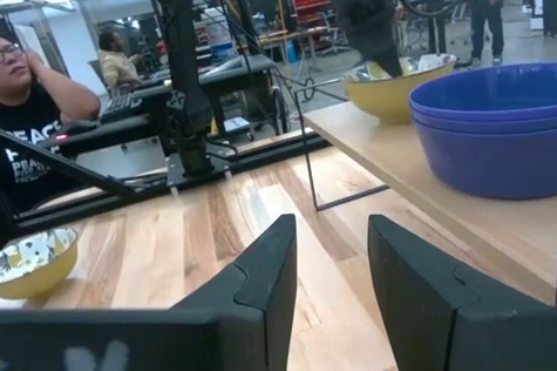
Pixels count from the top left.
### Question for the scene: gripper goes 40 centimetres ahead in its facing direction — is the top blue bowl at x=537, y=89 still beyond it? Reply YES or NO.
NO

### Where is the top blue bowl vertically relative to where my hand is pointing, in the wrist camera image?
up by 0.9 centimetres

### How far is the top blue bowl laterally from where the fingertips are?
right by 16.4 centimetres

